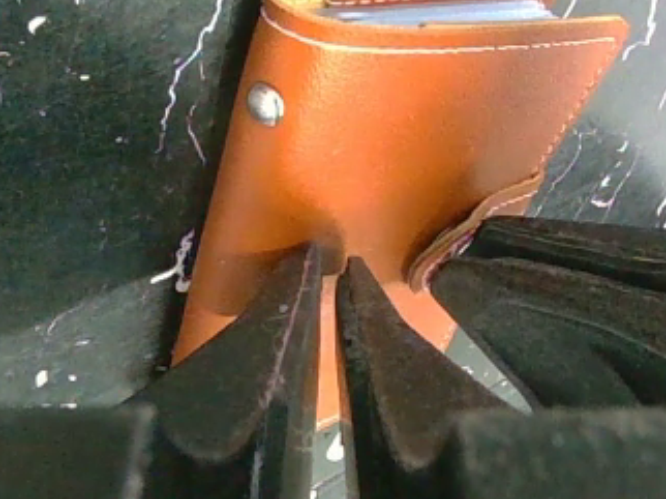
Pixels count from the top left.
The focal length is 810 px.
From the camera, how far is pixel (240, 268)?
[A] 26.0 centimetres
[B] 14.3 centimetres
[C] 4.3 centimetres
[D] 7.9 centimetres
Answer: [B]
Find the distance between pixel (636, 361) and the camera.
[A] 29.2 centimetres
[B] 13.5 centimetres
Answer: [B]
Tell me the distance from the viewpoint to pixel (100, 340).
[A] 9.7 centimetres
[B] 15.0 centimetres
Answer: [B]
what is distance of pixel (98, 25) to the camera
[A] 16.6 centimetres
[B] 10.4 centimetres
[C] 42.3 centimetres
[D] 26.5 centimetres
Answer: [B]
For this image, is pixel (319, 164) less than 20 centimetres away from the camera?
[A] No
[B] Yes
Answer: [B]
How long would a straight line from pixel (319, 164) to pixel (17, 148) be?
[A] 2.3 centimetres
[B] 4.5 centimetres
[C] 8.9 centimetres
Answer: [B]
